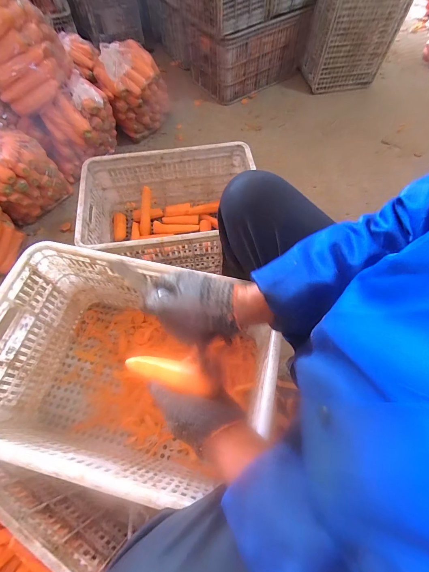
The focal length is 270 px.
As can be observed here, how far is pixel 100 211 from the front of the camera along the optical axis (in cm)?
91.5

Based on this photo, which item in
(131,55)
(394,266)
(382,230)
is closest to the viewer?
(394,266)

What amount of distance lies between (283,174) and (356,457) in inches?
57.40

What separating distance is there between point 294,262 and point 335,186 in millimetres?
1024

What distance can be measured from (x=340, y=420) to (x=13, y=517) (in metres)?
0.576

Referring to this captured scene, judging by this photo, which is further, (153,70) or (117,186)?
(153,70)

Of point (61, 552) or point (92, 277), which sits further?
point (92, 277)

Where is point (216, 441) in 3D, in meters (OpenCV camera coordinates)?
(0.003, 0.175, 0.308)

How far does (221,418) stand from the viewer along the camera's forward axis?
1.087 ft

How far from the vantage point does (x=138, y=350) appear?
0.848m

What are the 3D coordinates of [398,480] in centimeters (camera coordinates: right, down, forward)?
(11.2, 11.8, 16.7)

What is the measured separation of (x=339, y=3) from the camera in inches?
46.33

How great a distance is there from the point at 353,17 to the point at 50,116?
1346 mm

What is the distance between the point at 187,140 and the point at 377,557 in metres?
1.506

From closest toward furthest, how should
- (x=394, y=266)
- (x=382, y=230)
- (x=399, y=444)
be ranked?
(x=399, y=444) → (x=394, y=266) → (x=382, y=230)

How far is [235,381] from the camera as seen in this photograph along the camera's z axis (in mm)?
749

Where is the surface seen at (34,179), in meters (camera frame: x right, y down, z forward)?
(-0.657, -0.387, 1.002)

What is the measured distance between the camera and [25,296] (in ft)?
2.164

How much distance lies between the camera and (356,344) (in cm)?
23.5

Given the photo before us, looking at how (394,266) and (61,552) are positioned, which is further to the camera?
(61,552)

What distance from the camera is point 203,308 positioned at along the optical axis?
0.323 meters

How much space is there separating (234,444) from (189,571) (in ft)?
0.409

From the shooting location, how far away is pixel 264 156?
1428mm
